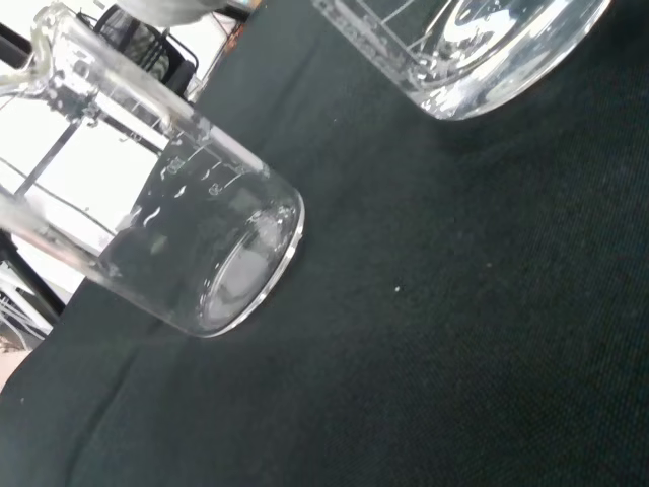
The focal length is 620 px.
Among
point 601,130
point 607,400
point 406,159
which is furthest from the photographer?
point 406,159

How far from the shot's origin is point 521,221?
12.4 centimetres

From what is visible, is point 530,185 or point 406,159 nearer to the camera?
point 530,185

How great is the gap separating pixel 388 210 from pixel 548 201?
5.4 cm

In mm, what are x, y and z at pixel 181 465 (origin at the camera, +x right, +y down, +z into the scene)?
(-40, 61, 173)

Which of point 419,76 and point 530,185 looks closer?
point 530,185

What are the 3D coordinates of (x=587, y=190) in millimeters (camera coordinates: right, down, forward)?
(48, -10, 115)

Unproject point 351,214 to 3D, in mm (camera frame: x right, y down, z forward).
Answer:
(7, -9, 185)

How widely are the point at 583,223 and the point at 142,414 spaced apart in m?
0.164

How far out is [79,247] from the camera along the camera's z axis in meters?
0.179

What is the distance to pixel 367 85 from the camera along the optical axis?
0.240 metres

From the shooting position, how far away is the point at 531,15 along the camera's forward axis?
0.146 m

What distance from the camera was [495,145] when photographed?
14.7 cm

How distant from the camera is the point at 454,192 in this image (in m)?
0.149

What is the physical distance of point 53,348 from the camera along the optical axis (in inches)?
15.35

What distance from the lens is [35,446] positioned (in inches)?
11.45

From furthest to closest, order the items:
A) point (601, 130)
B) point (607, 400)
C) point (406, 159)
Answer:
point (406, 159) → point (601, 130) → point (607, 400)

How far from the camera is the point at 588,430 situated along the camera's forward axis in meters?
0.087

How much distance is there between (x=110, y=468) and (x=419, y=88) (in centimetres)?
15.8

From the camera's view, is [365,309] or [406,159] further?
[406,159]

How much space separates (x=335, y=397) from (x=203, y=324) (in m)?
0.076

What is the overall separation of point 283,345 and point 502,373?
0.077 m

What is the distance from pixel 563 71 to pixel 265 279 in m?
0.105
